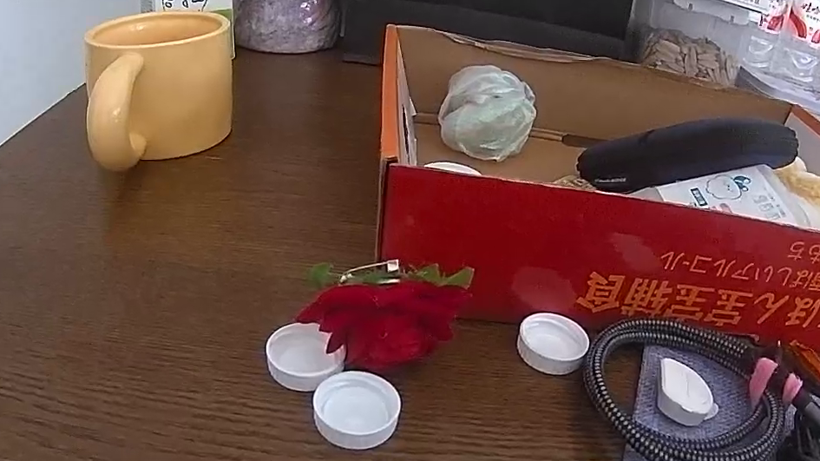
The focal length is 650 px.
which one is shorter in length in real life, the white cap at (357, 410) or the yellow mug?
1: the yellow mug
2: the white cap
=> 2
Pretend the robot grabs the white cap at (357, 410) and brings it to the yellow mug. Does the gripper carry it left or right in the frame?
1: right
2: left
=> 2
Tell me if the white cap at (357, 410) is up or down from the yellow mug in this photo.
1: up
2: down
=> 2
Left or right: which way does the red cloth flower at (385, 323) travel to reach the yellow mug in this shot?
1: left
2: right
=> 1
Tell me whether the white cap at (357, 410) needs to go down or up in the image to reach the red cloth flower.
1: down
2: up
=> 2
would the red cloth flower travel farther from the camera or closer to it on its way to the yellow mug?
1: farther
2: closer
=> 1
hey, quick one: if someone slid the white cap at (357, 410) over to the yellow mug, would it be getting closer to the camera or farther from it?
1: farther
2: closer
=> 1
